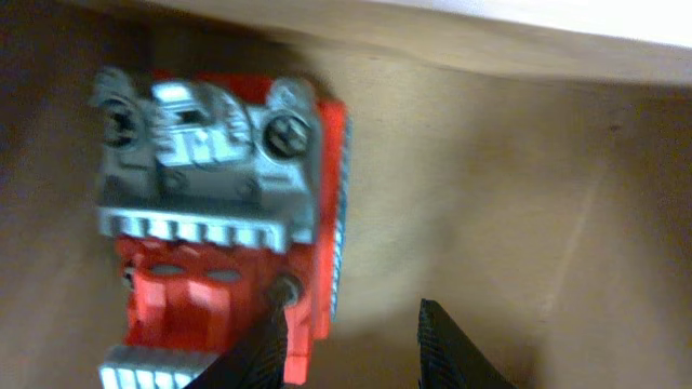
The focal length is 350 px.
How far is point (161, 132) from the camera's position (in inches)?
3.45

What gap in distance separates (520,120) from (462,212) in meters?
0.042

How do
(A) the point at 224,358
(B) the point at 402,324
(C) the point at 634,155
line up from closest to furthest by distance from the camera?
(A) the point at 224,358 < (C) the point at 634,155 < (B) the point at 402,324

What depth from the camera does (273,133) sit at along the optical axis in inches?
3.53

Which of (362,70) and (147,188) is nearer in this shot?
(147,188)

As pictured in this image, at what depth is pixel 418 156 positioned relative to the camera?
141 mm

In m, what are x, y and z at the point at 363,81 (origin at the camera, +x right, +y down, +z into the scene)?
(0.008, -0.042, 0.133)

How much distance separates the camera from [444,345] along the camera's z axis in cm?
6.9

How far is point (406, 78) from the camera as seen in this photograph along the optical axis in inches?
5.20

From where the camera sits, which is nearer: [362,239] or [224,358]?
[224,358]

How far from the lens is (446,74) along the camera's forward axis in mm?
131

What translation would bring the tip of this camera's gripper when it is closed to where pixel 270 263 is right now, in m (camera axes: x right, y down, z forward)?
(-0.020, -0.015, 0.004)

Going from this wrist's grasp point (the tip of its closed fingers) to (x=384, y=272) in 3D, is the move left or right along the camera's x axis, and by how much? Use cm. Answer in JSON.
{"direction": "right", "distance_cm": 1.9}

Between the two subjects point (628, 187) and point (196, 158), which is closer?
point (196, 158)

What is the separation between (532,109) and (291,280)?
0.357 ft

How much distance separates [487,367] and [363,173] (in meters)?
0.093

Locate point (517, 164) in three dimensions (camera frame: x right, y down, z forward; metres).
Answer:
(0.069, -0.011, 0.139)

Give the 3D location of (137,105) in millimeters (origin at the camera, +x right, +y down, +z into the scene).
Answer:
(-51, -22, 87)

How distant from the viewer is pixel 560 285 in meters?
0.152

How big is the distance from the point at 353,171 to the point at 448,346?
86 mm

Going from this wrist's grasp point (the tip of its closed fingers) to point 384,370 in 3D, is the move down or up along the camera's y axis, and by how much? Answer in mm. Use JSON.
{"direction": "down", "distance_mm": 52}

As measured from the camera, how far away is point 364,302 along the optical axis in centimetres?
16.1

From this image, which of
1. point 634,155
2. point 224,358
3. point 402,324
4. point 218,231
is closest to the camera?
point 224,358

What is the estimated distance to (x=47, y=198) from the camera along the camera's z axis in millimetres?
91

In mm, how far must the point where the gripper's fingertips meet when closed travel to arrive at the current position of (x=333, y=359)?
88

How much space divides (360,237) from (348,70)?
6.8 cm

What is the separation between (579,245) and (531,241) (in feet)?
0.062
